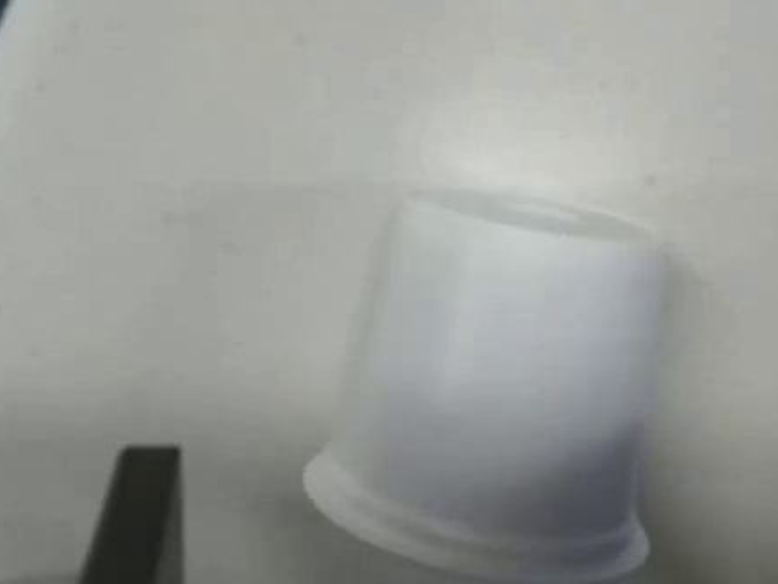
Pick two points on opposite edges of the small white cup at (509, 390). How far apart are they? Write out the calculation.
Actual size ~ 4.3 cm
Endpoints: (345, 367), (653, 411)
Size in pixels = sqrt((653 - 345)**2 + (411 - 367)**2) = 311 px
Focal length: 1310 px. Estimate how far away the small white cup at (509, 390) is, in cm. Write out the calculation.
Distance from the camera = focal length * actual size / size in pixels = 1310 * 4.3 / 311 = 18.1 cm
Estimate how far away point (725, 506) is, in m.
0.217
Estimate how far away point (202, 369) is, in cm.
21.2
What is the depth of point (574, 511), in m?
0.174
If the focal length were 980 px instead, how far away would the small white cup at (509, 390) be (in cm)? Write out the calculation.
Distance from the camera = focal length * actual size / size in pixels = 980 * 4.3 / 311 = 13.5 cm
